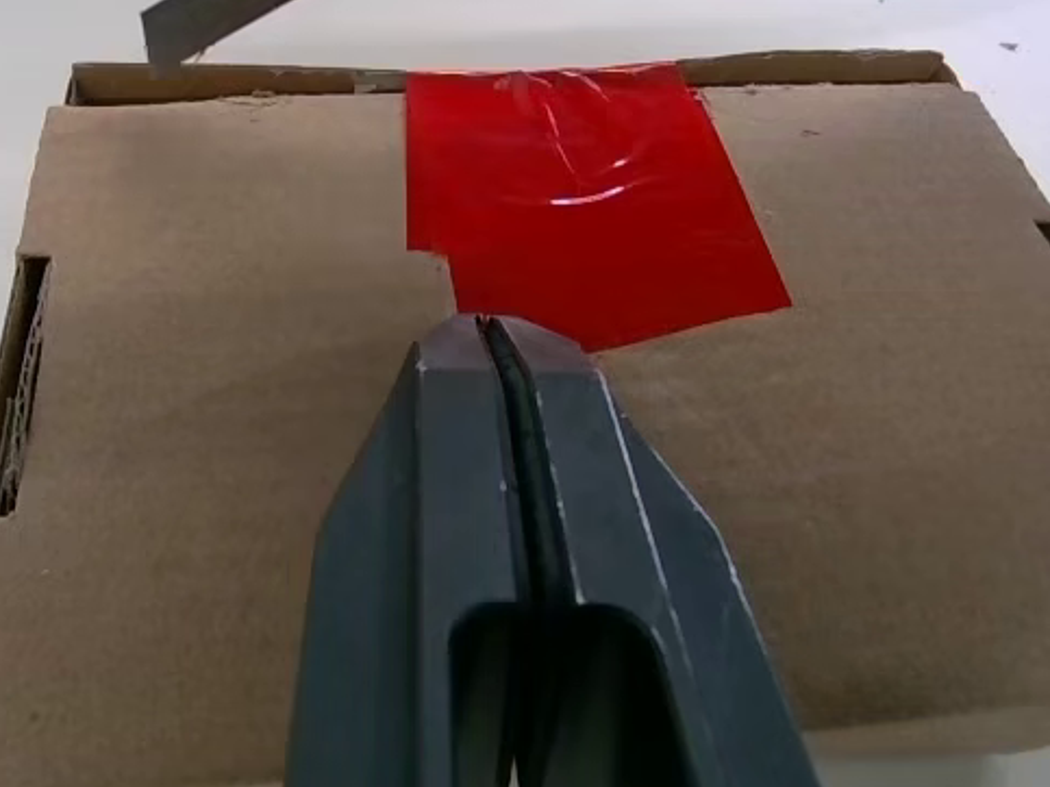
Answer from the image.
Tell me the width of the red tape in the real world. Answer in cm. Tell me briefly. About 5.1 cm.
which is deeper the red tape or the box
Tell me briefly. My answer is the red tape.
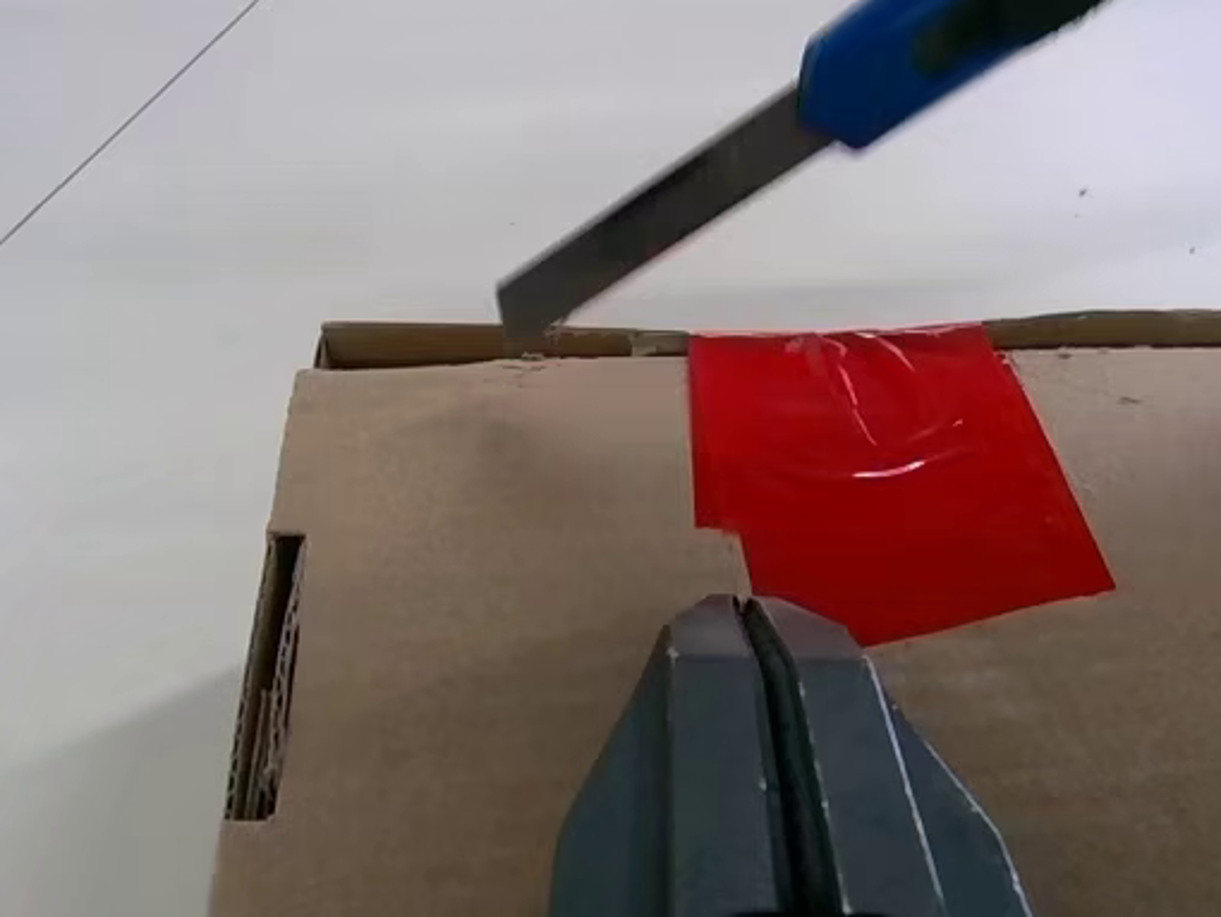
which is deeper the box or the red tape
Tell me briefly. My answer is the red tape.
